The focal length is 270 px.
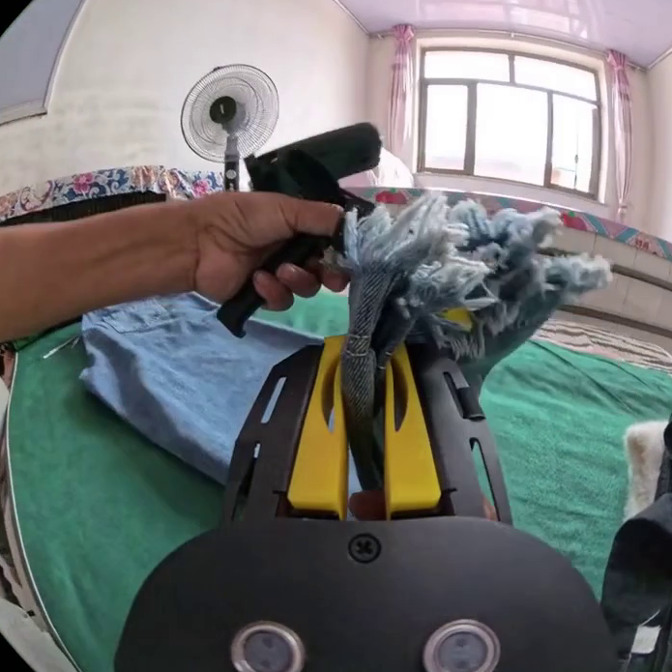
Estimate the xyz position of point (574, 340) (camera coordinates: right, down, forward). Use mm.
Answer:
(649, 10, 558)

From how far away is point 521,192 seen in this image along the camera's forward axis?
2.599m

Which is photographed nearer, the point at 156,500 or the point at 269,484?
the point at 269,484

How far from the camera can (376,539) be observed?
45 millimetres

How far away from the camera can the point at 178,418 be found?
0.355 m

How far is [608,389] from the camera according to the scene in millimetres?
353

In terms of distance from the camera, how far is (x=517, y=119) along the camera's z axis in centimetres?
238.2

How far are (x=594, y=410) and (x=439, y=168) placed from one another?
12.912 feet

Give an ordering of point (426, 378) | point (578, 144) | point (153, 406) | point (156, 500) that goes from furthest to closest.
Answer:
1. point (578, 144)
2. point (153, 406)
3. point (156, 500)
4. point (426, 378)

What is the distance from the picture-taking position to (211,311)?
69.8cm

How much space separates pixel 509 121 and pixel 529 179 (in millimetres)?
871

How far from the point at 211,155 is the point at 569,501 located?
1.909 metres

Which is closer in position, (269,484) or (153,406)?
(269,484)

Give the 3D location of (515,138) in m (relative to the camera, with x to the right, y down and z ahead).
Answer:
(2.280, -2.672, 2.522)

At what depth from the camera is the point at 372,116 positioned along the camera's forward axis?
10.385 feet

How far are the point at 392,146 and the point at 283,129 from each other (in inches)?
71.10

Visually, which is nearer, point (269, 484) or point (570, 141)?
point (269, 484)

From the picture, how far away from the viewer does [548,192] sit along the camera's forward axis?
2.435 metres

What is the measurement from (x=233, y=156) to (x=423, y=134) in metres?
3.162

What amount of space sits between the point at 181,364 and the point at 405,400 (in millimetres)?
536

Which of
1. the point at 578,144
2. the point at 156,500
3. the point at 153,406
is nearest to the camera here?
the point at 156,500

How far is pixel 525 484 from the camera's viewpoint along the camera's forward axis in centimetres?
24.3

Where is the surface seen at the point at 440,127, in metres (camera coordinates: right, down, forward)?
(1.363, -2.964, 2.978)
